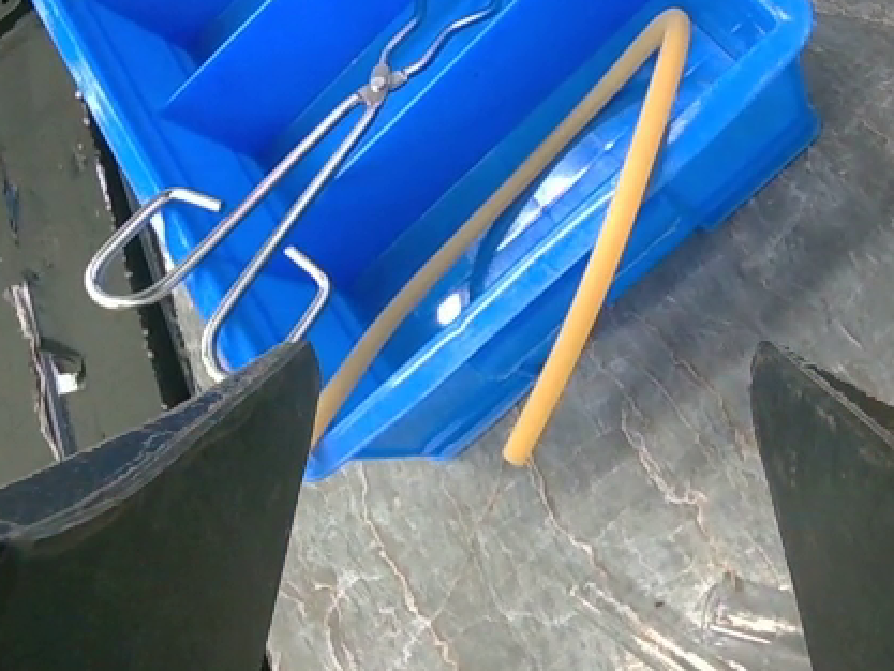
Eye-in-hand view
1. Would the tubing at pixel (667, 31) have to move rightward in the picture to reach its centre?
no
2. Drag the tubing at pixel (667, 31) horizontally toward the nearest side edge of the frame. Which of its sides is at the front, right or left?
right
